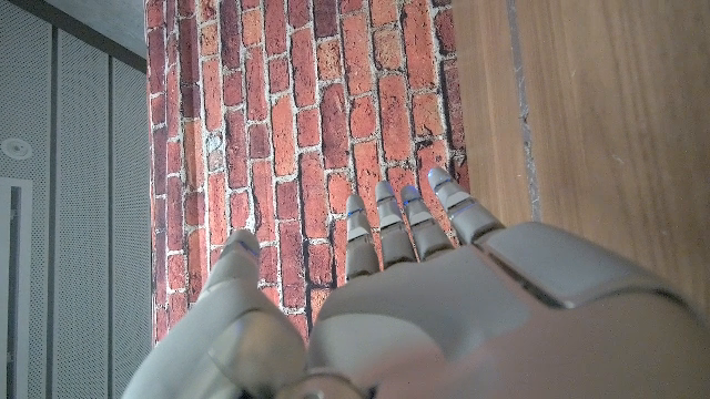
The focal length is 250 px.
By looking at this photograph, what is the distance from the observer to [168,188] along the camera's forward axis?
68.1 cm

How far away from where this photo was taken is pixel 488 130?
0.353m

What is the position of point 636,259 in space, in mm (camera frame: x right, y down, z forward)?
(154, 27, 133)

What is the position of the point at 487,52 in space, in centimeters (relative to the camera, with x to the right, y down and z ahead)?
(18.5, -18.9, 33.0)

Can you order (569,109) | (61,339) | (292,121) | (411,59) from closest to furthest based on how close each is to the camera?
(569,109)
(411,59)
(292,121)
(61,339)

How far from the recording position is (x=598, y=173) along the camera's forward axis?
0.154m

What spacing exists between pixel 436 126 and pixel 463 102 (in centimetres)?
6.3

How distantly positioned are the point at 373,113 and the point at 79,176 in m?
1.352

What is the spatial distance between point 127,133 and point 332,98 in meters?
1.317

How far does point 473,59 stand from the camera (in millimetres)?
400

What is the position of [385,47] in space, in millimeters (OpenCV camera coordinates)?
(81, -327, 553)

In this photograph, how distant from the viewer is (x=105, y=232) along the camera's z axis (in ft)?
3.816

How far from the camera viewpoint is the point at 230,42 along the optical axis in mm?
664

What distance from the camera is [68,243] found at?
3.391ft

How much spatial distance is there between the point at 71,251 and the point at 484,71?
5.139ft

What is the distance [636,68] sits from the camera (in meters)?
0.124

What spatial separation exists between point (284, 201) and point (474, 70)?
45.2cm

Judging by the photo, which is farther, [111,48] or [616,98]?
[111,48]

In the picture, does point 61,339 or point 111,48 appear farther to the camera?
point 111,48

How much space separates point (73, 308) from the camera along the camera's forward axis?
1.035 metres

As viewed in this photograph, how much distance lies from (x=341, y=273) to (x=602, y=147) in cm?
47.1

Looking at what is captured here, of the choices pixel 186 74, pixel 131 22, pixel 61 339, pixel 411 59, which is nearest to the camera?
pixel 411 59

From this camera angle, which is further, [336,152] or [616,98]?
[336,152]
